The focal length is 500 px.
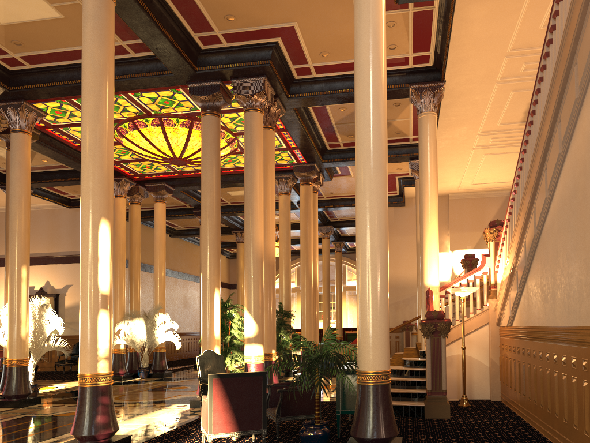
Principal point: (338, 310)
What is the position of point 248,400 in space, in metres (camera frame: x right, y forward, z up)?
(-0.94, 5.51, -0.98)

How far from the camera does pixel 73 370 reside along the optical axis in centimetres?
1858

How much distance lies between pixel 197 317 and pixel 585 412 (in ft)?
80.0

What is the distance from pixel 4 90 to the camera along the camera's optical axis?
9.24 meters

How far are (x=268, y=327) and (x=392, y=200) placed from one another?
33.8 ft

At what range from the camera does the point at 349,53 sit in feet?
29.0

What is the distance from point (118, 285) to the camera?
14.5 meters

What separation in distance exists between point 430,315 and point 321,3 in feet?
16.2

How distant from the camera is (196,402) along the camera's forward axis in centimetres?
892

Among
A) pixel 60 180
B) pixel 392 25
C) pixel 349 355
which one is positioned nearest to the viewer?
pixel 349 355

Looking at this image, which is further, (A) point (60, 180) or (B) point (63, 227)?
(B) point (63, 227)

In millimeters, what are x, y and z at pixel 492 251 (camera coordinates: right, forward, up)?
(2878, 9179, 1081)

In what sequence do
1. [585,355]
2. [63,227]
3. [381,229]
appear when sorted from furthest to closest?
[63,227] → [381,229] → [585,355]

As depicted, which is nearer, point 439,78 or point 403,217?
point 439,78

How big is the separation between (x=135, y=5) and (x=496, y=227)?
6713mm

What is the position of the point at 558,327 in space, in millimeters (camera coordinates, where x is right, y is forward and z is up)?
(2466, 5518, -188)

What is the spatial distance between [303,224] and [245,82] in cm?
516

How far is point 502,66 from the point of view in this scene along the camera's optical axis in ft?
31.5

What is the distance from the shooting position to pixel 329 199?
736 inches

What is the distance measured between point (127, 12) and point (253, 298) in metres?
4.67

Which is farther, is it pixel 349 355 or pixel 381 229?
pixel 349 355

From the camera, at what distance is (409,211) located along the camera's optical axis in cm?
1930

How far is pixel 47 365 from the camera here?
1873 cm
